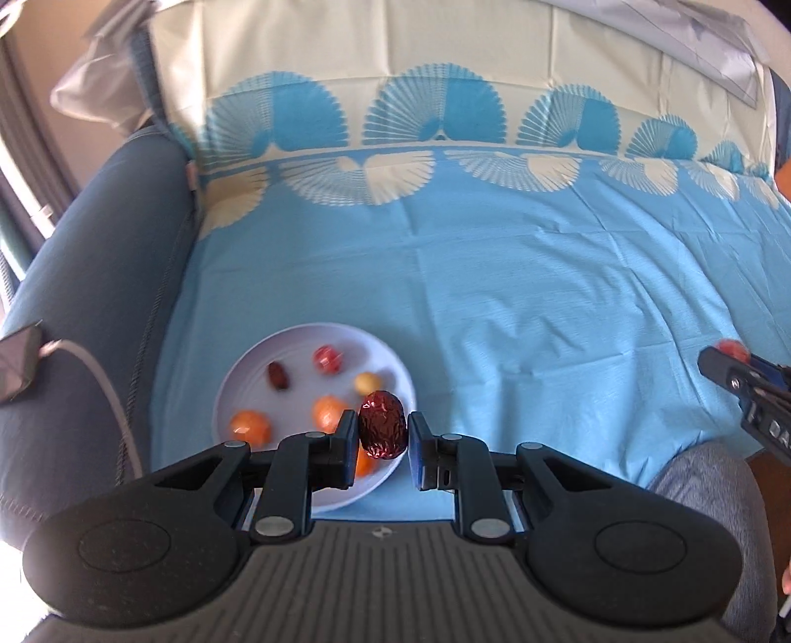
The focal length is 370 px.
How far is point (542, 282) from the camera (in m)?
0.448
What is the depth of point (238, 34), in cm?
42.2
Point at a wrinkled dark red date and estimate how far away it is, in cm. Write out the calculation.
Pixel: (383, 423)
Edges: (383, 390), (383, 458)
Span in pixels = 458 − 390 = 68 px
Physical span ≈ 2.8 cm
Depth = focal length × physical span / span in pixels = 370 × 2.8 / 68 = 15.2 cm
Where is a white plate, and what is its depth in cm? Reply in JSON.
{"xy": [245, 387], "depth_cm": 36.5}
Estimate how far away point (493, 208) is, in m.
0.537
